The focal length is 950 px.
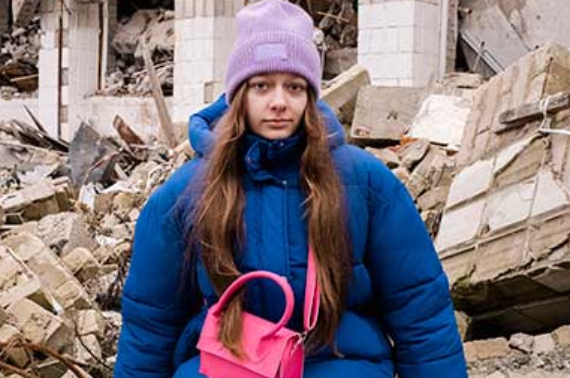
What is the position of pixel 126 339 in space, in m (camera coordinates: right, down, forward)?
(-0.46, 0.44, 2.74)

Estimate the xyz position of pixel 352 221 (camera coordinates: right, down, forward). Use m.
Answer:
(0.18, 0.09, 2.63)

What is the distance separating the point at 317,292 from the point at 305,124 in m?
0.47

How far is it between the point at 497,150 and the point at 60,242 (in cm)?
347

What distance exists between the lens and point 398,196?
2707mm

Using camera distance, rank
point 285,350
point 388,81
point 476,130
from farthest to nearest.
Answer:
point 388,81
point 476,130
point 285,350

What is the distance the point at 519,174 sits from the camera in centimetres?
502

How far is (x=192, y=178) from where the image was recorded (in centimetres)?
268

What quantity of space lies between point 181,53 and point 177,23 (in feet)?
1.56

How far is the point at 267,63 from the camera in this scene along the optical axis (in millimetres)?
2628

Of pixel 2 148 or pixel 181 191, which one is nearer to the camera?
pixel 181 191

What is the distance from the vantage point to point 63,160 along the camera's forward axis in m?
12.8

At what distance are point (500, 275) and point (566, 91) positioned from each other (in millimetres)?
1274

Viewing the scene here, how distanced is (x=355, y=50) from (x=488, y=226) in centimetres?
977

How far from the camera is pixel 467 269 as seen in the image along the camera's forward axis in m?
4.80

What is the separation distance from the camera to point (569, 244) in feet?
14.2

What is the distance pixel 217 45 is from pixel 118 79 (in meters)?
3.01

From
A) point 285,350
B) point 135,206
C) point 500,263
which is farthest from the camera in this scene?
point 135,206

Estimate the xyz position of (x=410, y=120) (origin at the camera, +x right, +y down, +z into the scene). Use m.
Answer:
(1.21, -0.67, 9.27)

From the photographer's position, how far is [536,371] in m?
4.03

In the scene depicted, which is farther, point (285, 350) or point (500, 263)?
point (500, 263)

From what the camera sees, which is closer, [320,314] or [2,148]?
[320,314]

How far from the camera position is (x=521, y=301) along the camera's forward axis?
470 cm
